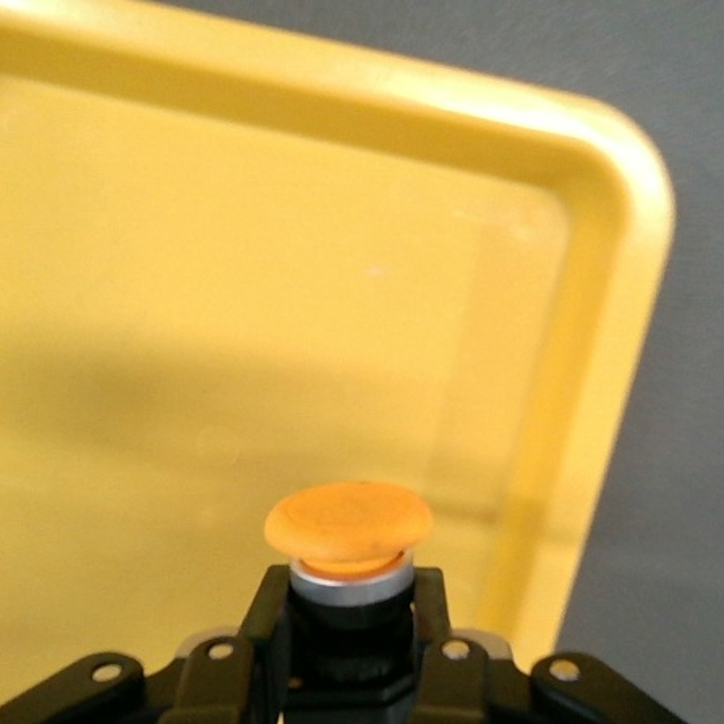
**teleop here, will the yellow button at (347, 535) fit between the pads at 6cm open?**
yes

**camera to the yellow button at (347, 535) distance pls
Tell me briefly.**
Around 13cm.

